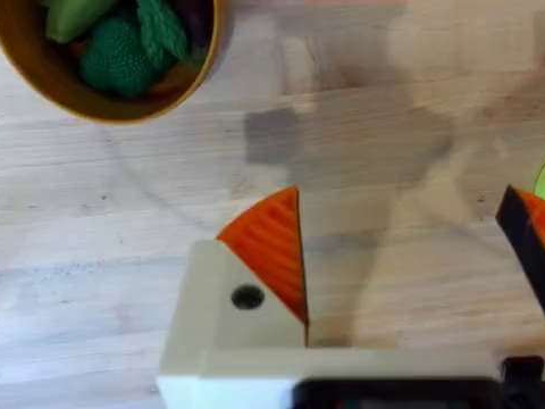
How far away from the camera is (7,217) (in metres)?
0.397

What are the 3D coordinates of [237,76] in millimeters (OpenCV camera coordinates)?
(-30, -111, 364)

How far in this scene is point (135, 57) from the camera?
32.4 centimetres

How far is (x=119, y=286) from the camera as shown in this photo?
1.356 ft

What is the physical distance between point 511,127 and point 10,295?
0.500 m

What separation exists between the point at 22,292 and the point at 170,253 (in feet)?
0.491

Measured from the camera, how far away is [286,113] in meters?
0.371

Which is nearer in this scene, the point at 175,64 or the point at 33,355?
the point at 175,64

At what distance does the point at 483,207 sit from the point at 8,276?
459 millimetres

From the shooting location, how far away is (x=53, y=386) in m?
0.443

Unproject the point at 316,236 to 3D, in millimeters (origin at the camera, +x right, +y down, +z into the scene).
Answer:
(43, 31, 396)

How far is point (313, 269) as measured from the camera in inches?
15.89

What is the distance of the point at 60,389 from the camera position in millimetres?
444

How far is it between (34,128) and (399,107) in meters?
0.322

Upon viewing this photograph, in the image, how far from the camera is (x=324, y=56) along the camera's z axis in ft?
1.178

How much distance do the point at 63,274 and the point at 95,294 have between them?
0.118 feet

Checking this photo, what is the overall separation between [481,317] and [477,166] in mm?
160

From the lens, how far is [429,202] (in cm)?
38.6

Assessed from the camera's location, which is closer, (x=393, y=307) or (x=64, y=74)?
(x=64, y=74)

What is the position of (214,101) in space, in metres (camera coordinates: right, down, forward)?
(-0.051, -0.090, 0.369)
